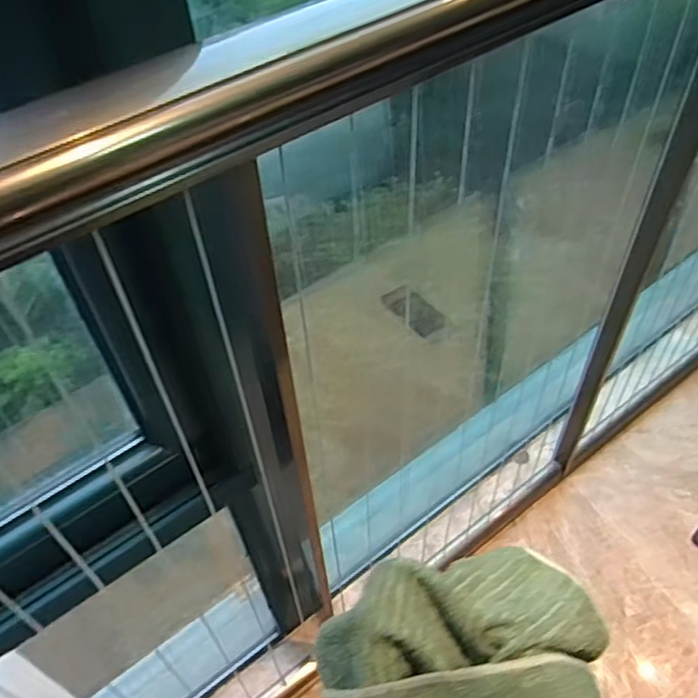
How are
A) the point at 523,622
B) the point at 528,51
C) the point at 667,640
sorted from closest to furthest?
the point at 523,622, the point at 667,640, the point at 528,51

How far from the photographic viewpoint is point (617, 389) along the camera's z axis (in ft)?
3.729

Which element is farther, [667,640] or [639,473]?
[639,473]

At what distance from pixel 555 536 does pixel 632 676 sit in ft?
0.778

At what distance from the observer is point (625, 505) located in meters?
1.117

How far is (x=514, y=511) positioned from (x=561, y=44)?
55.21 inches

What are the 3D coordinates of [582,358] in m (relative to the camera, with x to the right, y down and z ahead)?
(0.332, 0.014, 0.931)

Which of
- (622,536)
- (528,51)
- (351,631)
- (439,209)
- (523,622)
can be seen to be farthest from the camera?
(439,209)

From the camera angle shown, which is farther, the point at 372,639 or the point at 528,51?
the point at 528,51

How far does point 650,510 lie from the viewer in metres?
1.106

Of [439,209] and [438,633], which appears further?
[439,209]

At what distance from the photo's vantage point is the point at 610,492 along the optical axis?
1.131 meters

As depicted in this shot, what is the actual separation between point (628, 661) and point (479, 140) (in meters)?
1.538

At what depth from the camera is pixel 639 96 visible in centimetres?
171.5

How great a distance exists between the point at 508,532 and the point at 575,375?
0.309 meters

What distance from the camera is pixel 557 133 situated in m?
1.924

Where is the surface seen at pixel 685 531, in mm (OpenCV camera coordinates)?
(568, 308, 1080)

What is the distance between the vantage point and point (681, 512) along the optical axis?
1.099 m

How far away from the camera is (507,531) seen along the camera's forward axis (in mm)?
1088

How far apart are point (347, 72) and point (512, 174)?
1776mm

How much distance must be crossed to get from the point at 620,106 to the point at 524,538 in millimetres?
1242

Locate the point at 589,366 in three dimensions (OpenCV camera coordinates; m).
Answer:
(0.342, 0.026, 0.931)

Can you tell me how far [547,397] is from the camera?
99.8cm
